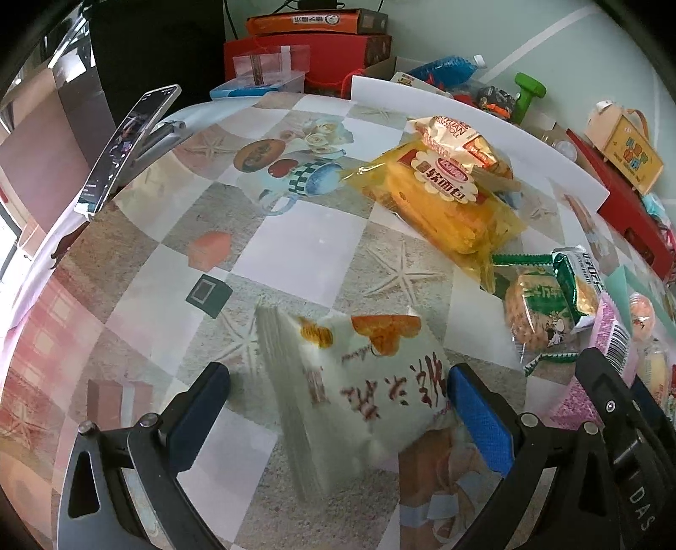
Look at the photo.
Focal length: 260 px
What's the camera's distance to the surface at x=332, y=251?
Roughly 150 mm from the viewpoint.
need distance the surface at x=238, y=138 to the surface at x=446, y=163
It comes to 189 mm.
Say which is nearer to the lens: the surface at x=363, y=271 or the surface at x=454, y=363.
The surface at x=454, y=363, I think.
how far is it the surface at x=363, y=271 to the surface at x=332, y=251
Straight line: 22 mm.
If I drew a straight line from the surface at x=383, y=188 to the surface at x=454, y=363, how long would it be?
My estimate is 107 mm.
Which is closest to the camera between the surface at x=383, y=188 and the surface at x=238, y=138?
The surface at x=383, y=188 sits closer.
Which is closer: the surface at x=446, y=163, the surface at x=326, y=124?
The surface at x=446, y=163.
